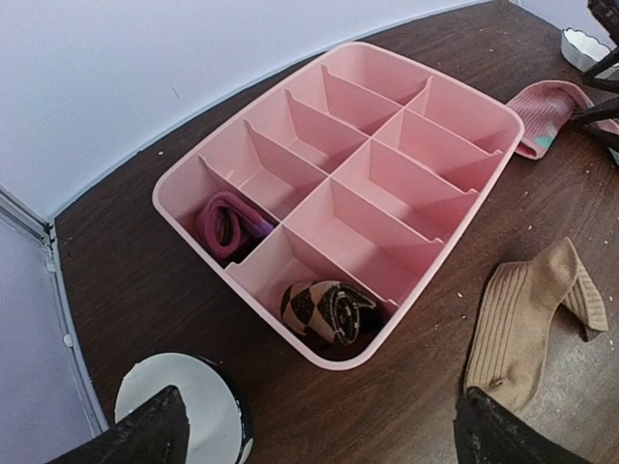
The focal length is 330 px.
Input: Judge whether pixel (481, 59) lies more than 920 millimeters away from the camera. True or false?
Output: False
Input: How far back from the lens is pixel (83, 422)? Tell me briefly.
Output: It's about 282 millimeters away.
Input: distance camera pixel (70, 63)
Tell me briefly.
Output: Maybe 289 millimeters.
